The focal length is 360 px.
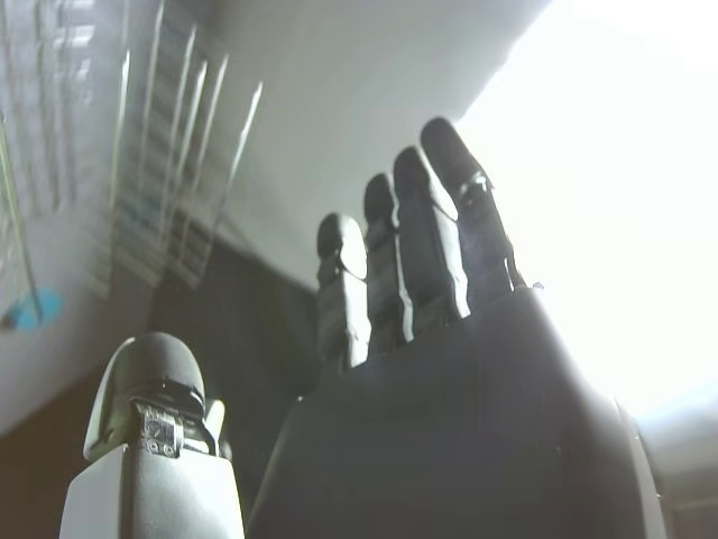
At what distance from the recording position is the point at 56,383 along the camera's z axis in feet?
2.07

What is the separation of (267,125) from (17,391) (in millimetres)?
576

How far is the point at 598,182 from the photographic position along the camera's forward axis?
0.38m

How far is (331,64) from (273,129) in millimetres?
104

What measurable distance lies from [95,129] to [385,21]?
28.5cm

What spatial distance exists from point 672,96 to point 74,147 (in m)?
0.54

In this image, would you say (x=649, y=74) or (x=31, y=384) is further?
(x=31, y=384)

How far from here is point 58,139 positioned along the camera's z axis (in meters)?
0.31

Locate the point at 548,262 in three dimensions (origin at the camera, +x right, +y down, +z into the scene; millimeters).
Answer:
(212, -22, 459)

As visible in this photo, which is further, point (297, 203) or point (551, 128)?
point (297, 203)

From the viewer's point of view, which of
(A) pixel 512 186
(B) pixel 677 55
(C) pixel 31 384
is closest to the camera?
(B) pixel 677 55

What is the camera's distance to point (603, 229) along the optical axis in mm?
415

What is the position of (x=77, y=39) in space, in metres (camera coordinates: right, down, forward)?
(-0.224, -0.178, 0.262)

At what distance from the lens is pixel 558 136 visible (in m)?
0.36

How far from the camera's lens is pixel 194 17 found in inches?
13.36

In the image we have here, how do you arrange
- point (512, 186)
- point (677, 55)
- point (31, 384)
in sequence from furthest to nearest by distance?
point (31, 384) > point (512, 186) > point (677, 55)

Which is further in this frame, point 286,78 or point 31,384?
point 31,384

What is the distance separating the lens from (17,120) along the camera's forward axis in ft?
0.87

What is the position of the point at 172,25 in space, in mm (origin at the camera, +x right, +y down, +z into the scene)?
(-187, -229, 322)

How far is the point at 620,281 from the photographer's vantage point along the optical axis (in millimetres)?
462

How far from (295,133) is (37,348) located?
48.9 centimetres

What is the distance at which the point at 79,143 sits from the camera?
32.7cm

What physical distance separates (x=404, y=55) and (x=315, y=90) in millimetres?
100
